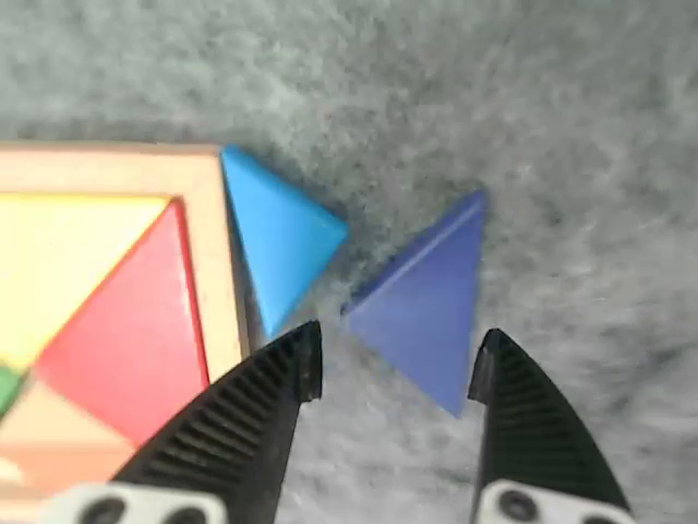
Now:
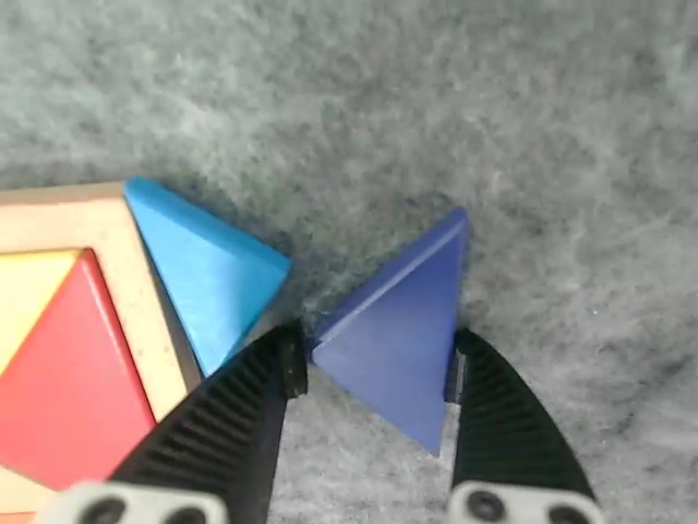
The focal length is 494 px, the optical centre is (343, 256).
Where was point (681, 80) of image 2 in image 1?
[683, 104]
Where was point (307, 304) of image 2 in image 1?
[350, 270]
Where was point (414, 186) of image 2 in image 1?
[456, 172]
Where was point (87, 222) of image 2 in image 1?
[182, 174]
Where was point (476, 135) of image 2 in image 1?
[512, 134]
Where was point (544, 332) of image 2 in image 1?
[556, 313]
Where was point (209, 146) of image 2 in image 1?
[289, 122]
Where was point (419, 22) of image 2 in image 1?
[476, 36]
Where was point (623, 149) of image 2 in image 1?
[633, 156]
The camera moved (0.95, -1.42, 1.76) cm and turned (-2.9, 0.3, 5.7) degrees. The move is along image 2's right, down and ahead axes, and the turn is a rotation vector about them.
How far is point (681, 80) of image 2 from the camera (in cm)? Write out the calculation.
Match in image 1: (683, 104)
Lens distortion: small
Without the rotation = (683, 104) rotated by (2.9, -0.3, -5.7) degrees = (667, 43)
Shift in y = 43 − 80 = -37 px
Pixels from centre = 43 − 256 = -213 px
Depth = (focal length × move down − pixels from centre × move ahead) ÷ shift = (494 × (-1.42) − (-213) × 1.76) ÷ (-37) = (-701.48 − (-374.88)) ÷ (-37) = -326.6 ÷ (-37) = 8.8 cm
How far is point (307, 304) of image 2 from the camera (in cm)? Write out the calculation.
Match in image 1: (350, 270)
Lens distortion: small
Without the rotation = (350, 270) rotated by (2.9, -0.3, -5.7) degrees = (348, 244)
Shift in y = 244 − 304 = -60 px
Pixels from centre = 244 − 256 = -12 px
Depth = (focal length × move down − pixels from centre × move ahead) ÷ shift = (494 × (-1.42) − (-12) × 1.76) ÷ (-60) = (-701.48 − (-21.12)) ÷ (-60) = -680.36 ÷ (-60) = 11.3 cm
